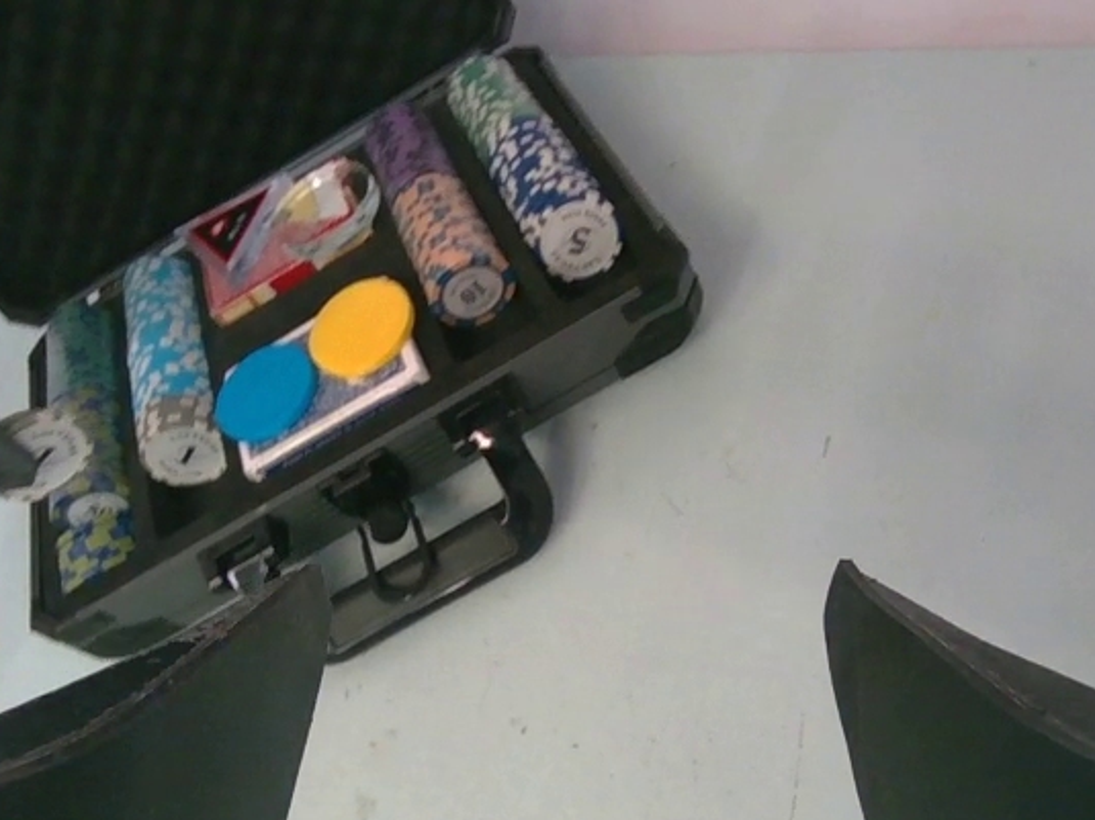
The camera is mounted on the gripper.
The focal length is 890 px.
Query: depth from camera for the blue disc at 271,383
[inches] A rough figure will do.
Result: 15 inches
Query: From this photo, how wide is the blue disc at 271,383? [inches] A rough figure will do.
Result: 2 inches
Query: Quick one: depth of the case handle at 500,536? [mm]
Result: 368 millimeters
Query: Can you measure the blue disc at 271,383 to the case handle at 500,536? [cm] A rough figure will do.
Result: 13 centimeters
